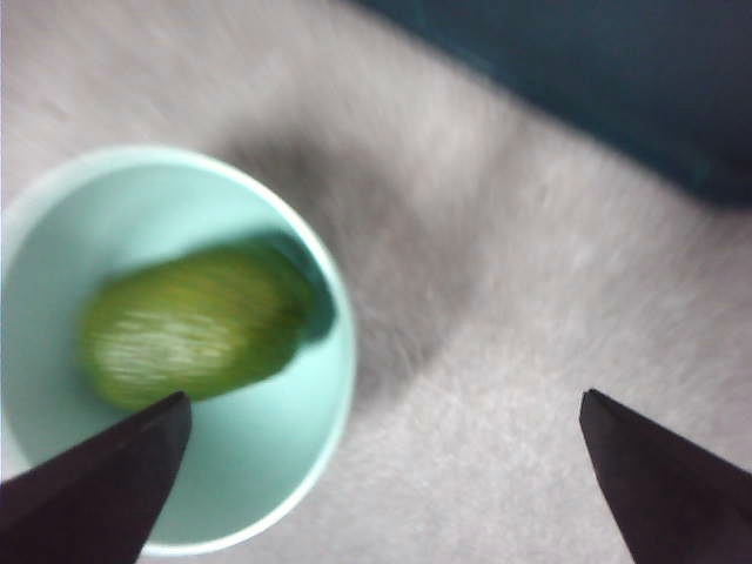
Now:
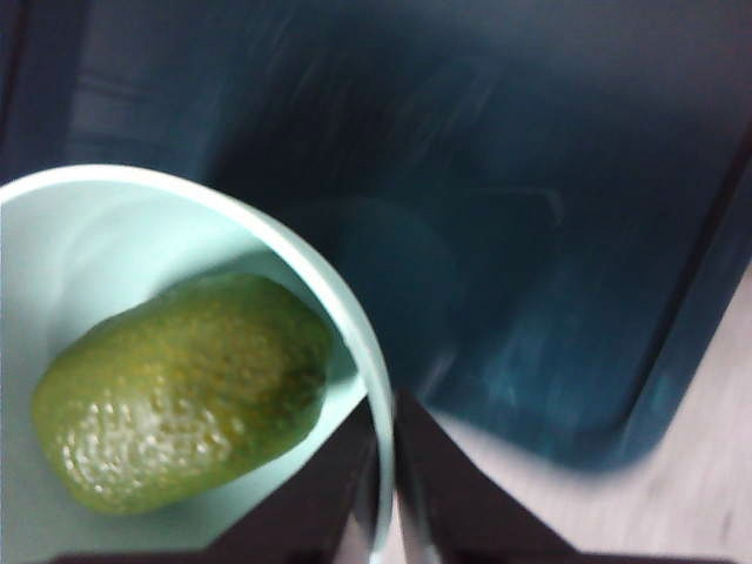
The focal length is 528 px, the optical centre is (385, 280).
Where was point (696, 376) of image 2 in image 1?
out of view
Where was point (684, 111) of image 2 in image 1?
out of view
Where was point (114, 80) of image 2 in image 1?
out of view
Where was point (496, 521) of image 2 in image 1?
on the gripper
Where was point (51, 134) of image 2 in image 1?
out of view
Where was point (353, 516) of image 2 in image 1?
on the gripper
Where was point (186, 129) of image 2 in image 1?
out of view
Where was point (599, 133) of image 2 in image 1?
out of view
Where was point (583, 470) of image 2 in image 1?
[715, 219]
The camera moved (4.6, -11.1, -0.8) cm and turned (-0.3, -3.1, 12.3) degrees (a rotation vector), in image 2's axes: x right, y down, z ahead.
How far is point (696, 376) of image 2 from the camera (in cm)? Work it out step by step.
Match in image 1: out of view, so can't triangulate
Depth ≈ 17.1 cm
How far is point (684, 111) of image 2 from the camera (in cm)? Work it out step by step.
Match in image 1: out of view, so can't triangulate
Depth ≈ 15.9 cm
